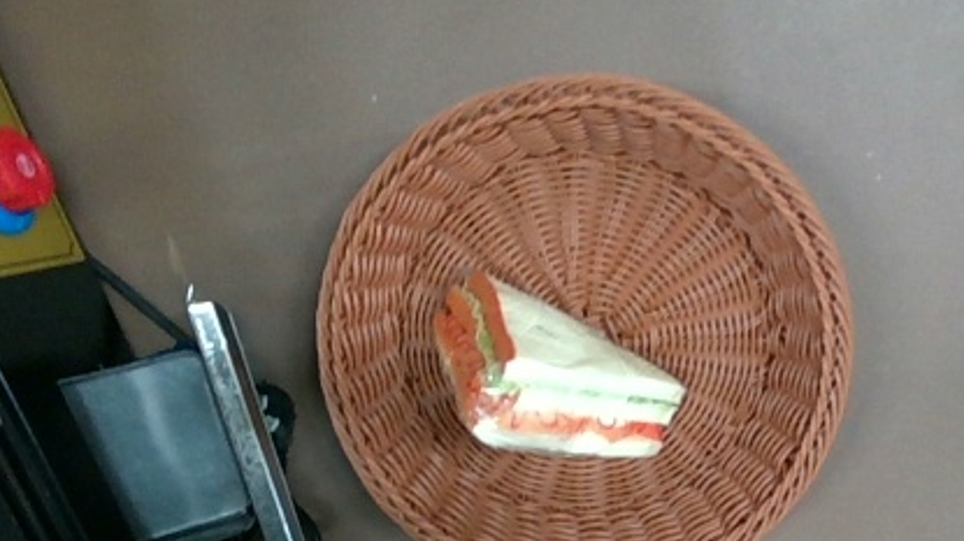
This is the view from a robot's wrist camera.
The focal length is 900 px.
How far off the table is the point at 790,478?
Its height is 5.5 centimetres.

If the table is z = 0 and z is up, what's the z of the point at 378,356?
It's 2.7 centimetres up.

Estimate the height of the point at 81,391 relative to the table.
Its height is 7.0 centimetres.

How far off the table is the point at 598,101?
It's 5.9 centimetres up.

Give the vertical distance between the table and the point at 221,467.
It's 5.7 centimetres up.

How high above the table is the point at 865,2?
Its height is 0.0 centimetres.

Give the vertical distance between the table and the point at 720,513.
It's 3.8 centimetres up.

